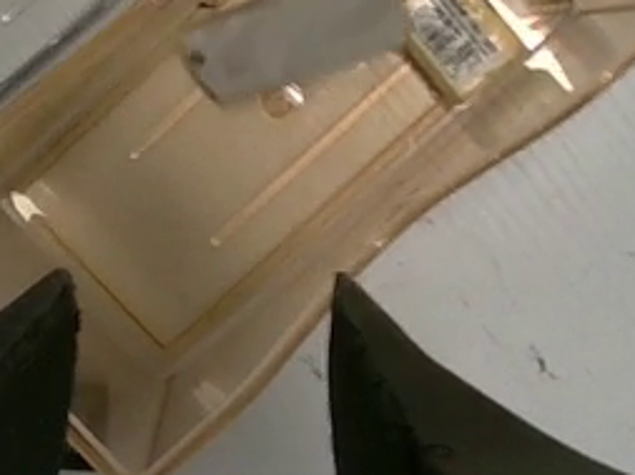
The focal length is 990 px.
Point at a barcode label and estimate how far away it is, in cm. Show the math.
Pixel: (460, 43)
Edge pixels: (415, 59), (487, 0)
Apparent span = √((487 - 415)² + (59 - 0)²) = 93 px
Actual span ≈ 2.4 cm
Depth = focal length × actual span / apparent span = 990 × 2.4 / 93 = 25.5 cm
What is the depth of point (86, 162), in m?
0.267
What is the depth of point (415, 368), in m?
0.107
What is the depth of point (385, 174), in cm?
26.6
